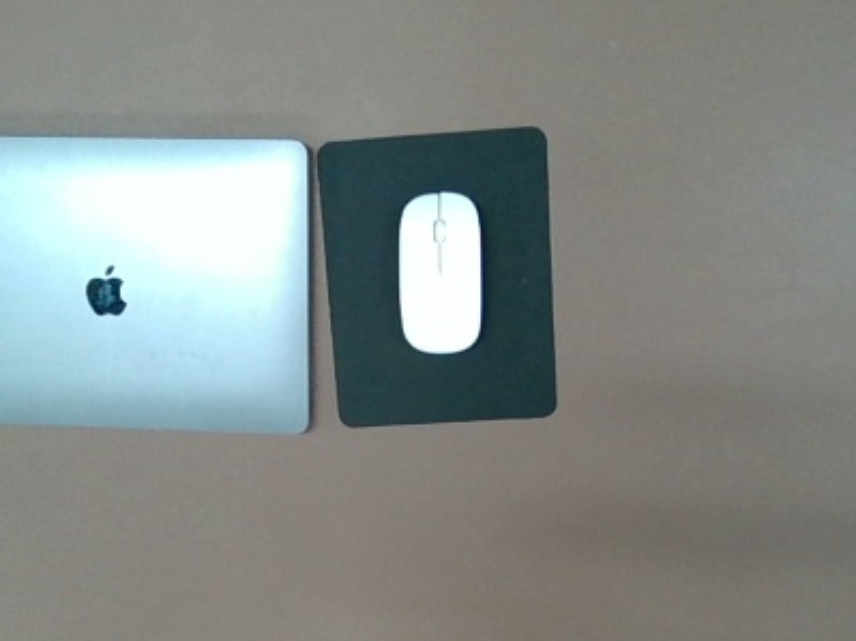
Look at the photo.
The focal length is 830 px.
> How much length does the mouse have? Give it in cm.
11.4cm
> Width across the mouse, please. Give it in cm.
5.7cm
> What is the distance between the silver laptop seen at x=108, y=284 and the mouse seen at x=440, y=226, measured point to point? Give it in cm.
25.1cm
> Tell me the distance from the camera to the mouse. Give it in cm.
58.6cm
